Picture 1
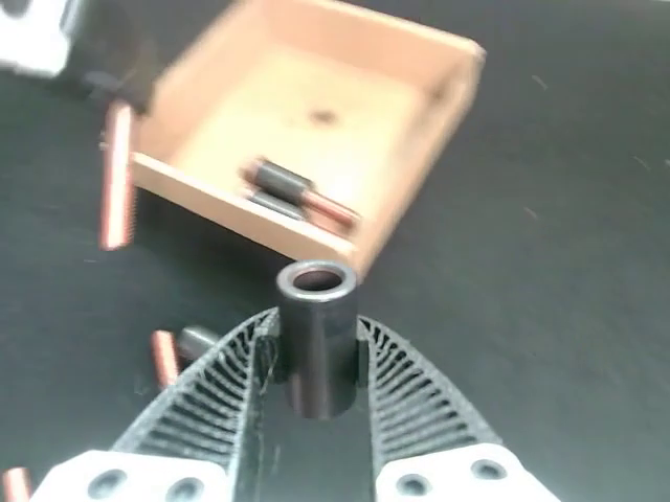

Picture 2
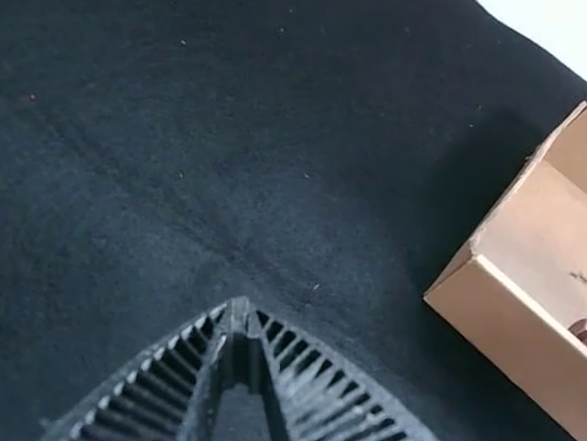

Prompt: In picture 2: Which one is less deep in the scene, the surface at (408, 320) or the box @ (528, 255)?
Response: the surface at (408, 320)

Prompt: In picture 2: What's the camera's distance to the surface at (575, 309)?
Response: 0.264 metres

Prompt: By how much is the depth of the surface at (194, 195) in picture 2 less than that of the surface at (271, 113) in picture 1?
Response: 0.086 metres

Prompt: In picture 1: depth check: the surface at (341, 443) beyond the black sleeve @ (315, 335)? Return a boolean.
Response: true

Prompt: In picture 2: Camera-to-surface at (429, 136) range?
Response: 0.300 metres

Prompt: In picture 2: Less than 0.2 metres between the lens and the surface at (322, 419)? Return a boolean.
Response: true

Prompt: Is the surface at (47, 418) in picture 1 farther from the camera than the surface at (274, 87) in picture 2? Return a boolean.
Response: false

